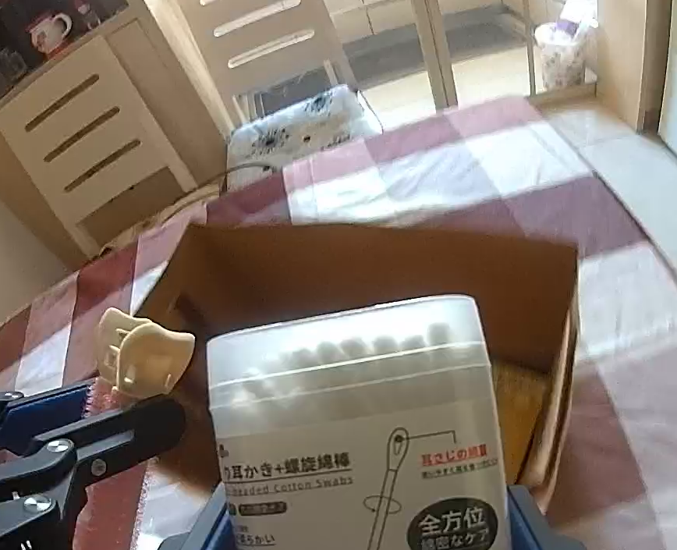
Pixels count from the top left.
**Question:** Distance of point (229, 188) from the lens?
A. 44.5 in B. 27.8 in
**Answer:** A.

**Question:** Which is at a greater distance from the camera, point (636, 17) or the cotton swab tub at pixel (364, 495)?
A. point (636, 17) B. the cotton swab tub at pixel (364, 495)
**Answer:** A.

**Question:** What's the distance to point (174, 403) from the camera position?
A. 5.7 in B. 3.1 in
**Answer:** A.

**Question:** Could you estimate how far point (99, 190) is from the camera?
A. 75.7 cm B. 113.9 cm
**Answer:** B.

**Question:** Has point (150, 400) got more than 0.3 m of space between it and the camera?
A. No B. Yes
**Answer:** A.

